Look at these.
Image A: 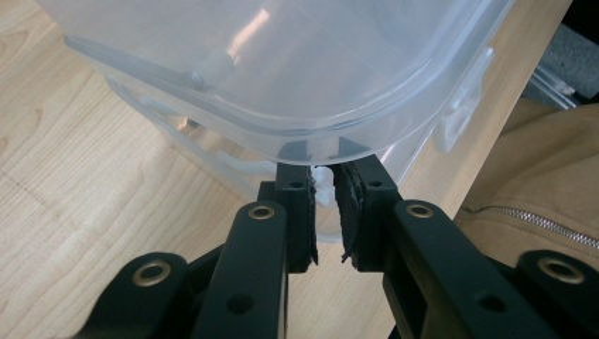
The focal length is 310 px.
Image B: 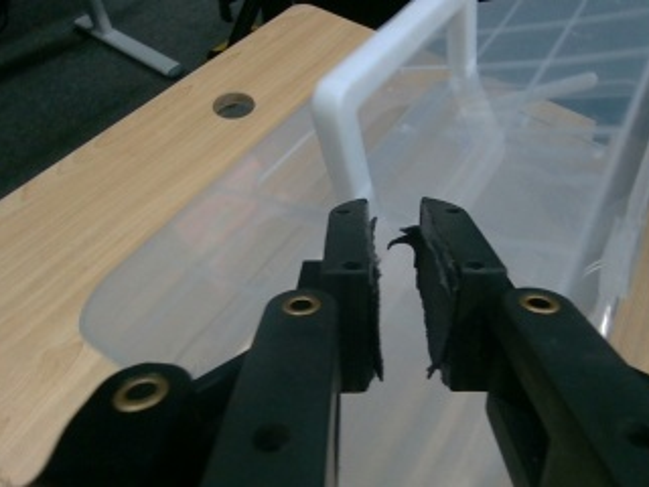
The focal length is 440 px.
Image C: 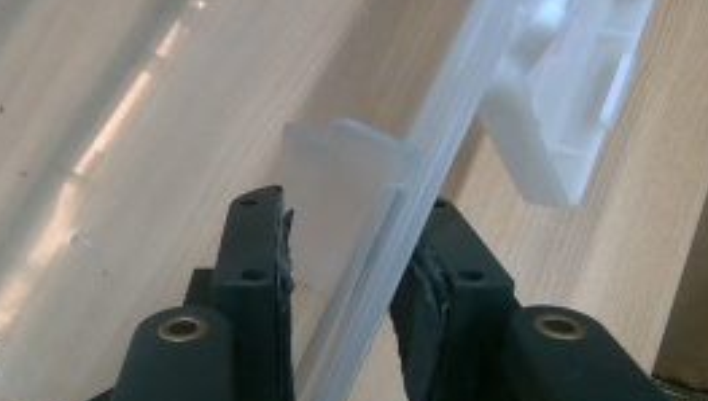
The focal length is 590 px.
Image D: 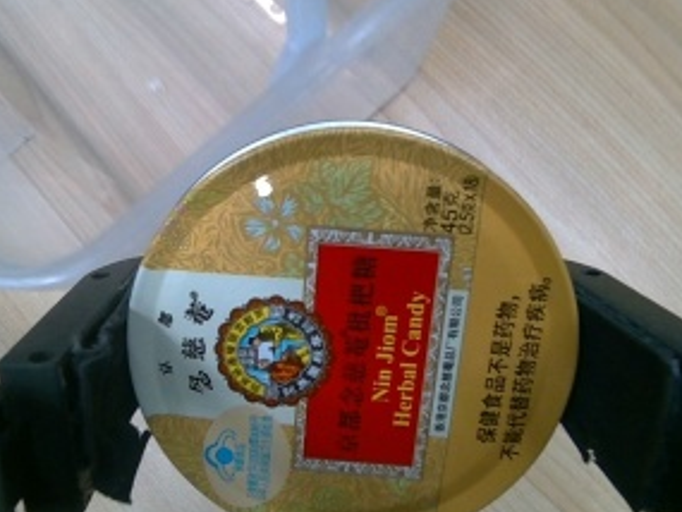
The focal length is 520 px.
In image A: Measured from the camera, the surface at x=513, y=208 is 26.3 centimetres away.
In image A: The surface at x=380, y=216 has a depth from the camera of 8.6 centimetres.
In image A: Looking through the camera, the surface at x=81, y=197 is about 24.9 centimetres away.
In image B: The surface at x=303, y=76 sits 57.5 centimetres from the camera.
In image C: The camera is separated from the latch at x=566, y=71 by 14.3 centimetres.
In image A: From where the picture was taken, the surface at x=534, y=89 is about 112.3 centimetres away.
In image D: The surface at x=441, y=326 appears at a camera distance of 6.9 centimetres.
